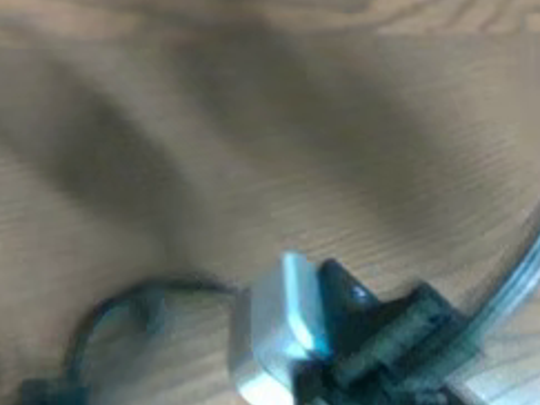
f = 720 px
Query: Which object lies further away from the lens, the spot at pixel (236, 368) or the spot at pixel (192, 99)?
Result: the spot at pixel (192, 99)
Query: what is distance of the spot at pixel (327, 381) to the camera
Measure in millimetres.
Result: 165mm
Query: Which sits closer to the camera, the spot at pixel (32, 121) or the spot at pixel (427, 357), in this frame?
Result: the spot at pixel (427, 357)
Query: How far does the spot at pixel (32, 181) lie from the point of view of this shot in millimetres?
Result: 291mm
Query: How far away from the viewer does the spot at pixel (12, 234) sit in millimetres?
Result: 282mm
